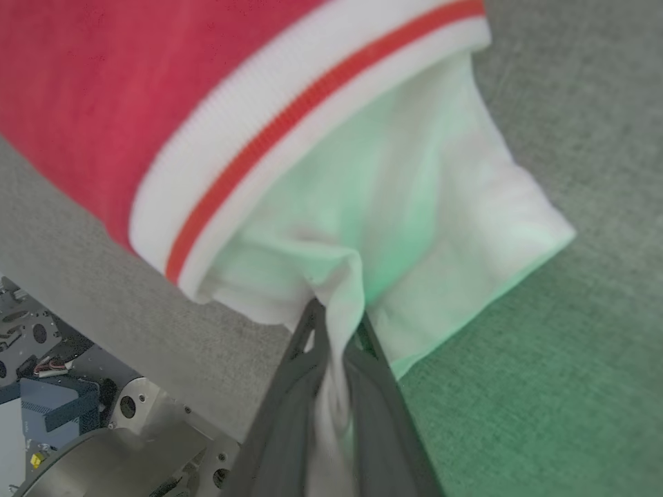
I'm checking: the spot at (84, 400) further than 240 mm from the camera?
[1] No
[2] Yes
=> [2] Yes
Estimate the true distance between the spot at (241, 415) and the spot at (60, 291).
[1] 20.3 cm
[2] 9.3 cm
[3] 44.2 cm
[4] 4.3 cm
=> [2] 9.3 cm
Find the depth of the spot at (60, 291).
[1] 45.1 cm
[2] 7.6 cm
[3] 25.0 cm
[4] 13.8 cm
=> [4] 13.8 cm
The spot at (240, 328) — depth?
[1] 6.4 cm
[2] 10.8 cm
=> [2] 10.8 cm
